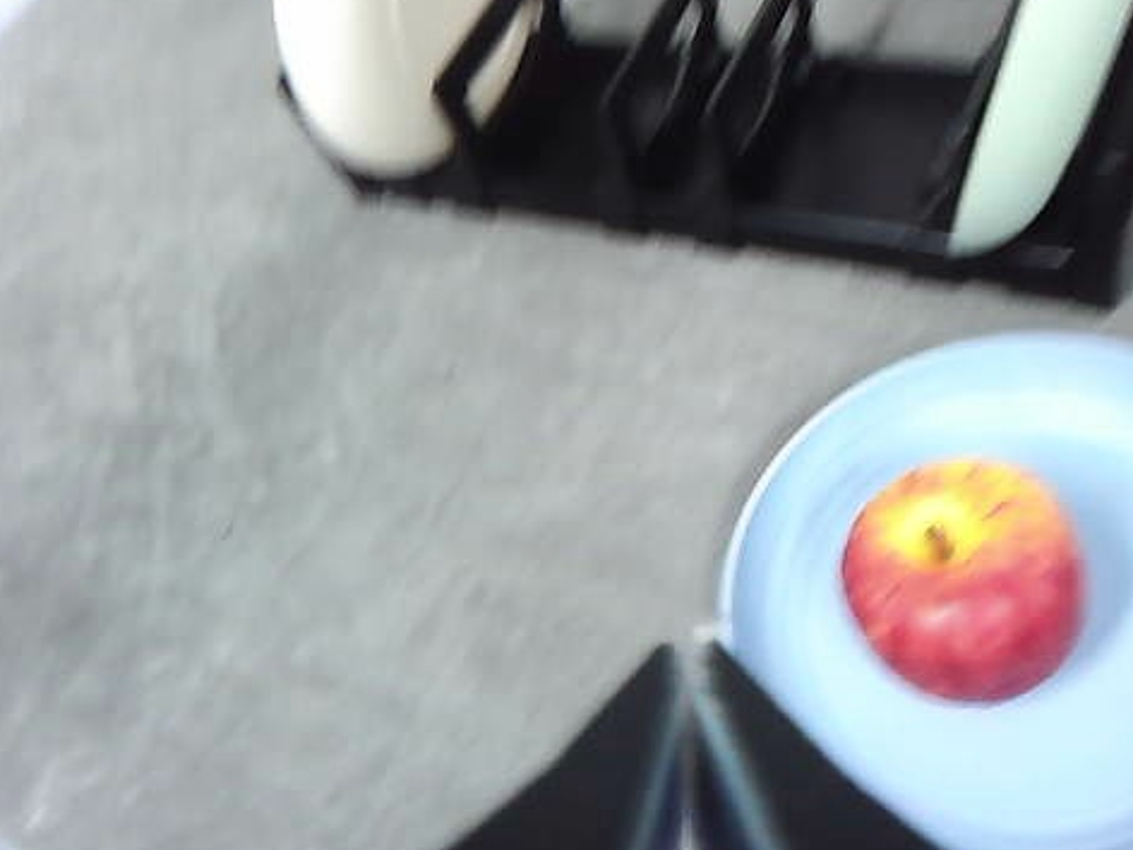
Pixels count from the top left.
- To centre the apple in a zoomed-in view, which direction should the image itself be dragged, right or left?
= left
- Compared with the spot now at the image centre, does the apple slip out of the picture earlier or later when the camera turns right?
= later
